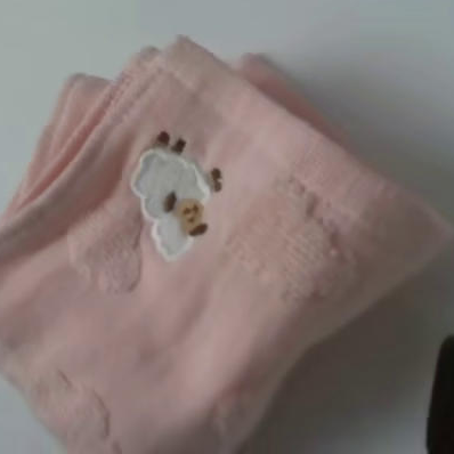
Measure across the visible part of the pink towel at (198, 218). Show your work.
Real size ~ 13.6 cm
Edge pixels: (22, 390), (313, 108)
Size in pixels = sqrt((313 - 22)**2 + (390 - 108)**2) = 405 px
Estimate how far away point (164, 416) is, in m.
0.192
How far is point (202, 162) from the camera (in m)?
0.209
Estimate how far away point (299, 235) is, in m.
0.184
